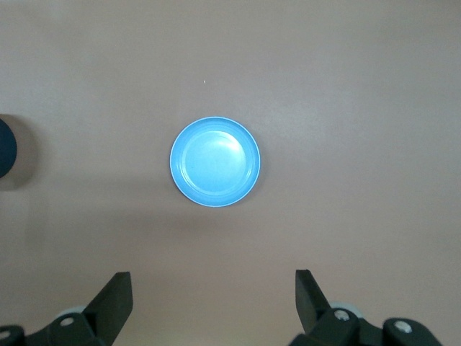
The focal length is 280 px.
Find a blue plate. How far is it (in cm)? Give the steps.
Location: (215, 161)
Endpoints: (170, 161), (259, 161)
Size in pixels = 259 - 170 = 89 px
Real size ~ 19.6 cm
Depth = focal length * real size / size in pixels = 280 * 19.6 / 89 = 61.7 cm
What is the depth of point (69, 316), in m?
0.106
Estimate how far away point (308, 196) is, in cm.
63.7
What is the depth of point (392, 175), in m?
0.631
